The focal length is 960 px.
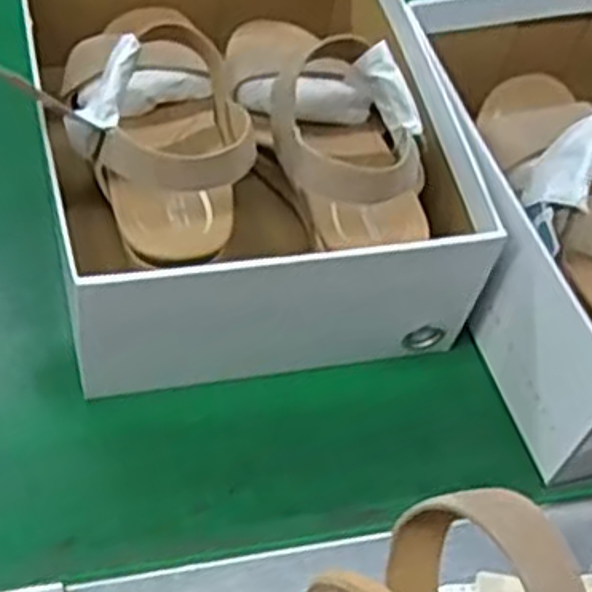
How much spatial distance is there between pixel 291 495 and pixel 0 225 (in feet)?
0.876

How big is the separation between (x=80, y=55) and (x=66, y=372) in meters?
0.210

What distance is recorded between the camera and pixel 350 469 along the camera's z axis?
0.556 meters

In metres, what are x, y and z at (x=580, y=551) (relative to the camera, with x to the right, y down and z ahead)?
(0.155, 0.141, 0.530)

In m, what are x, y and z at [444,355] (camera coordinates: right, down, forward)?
(0.093, 0.039, 0.619)

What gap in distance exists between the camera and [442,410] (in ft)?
1.952

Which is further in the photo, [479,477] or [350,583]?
[479,477]

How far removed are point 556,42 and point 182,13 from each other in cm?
26.3

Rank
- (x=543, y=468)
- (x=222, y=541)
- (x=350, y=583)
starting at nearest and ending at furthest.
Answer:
(x=350, y=583) → (x=222, y=541) → (x=543, y=468)

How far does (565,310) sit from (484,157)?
10.7 centimetres

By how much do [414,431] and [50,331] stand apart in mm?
232

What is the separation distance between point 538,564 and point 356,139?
0.475m

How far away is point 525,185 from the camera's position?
589mm

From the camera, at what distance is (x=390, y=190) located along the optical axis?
0.523 m

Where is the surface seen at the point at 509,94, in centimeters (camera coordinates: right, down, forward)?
(14.6, -13.6, 70.8)

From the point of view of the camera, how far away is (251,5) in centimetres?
72.5

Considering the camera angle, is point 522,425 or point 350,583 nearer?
point 350,583

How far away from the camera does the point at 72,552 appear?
0.496 m

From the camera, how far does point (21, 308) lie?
594mm

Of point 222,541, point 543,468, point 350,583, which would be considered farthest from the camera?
point 543,468

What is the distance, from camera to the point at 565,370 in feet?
1.719

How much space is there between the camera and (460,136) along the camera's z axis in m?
0.587
